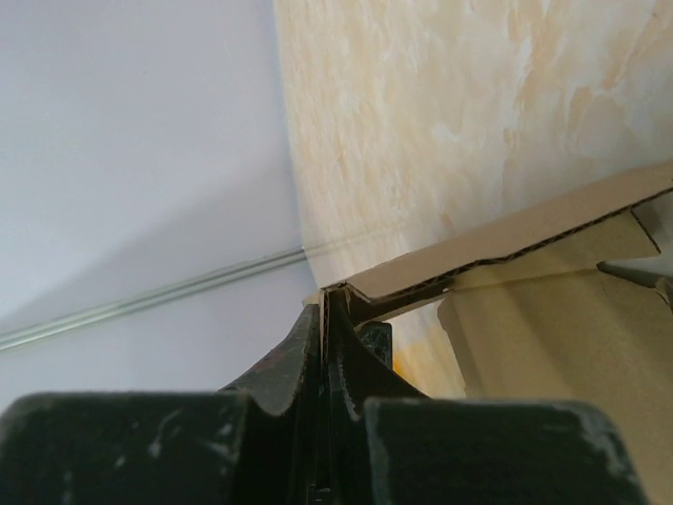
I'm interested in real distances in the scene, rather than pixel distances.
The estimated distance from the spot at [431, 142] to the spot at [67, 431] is 21.4 centimeters.
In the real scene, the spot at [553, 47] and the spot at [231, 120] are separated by 59.5 centimeters, point to point.
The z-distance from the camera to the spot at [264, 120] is 67.2 centimeters.
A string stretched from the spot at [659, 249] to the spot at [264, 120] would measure 63.5 centimeters.
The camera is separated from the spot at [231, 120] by 65.1 centimeters.
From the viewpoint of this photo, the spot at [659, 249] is 11.3 centimeters away.
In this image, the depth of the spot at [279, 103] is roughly 65.3 centimeters.
